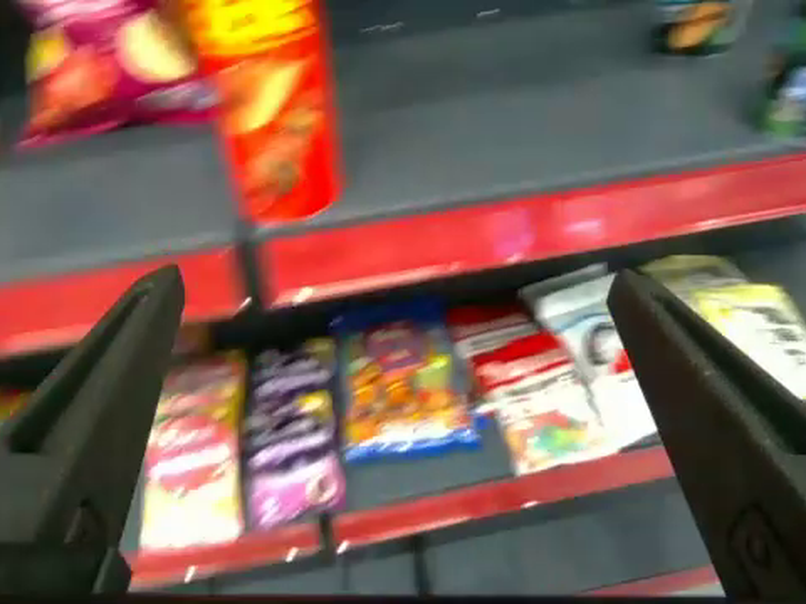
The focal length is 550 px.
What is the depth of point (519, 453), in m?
0.664
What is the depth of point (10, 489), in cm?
7.1
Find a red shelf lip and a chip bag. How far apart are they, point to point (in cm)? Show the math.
Red shelf lip: pixel (390, 252), depth ≈ 34.0 cm
Chip bag: pixel (405, 383), depth ≈ 71.3 cm
Offset in the image plane ≈ 13.5 cm
Depth offset = 71.3 − 34.0 = 37.3 cm
Total distance = √(offset in the image plane² + depth offset²) = √(13.5² + 37.3²) = 39.7 cm
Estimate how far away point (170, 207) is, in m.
0.367
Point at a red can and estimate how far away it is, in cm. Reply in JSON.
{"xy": [261, 41], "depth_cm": 26.9}
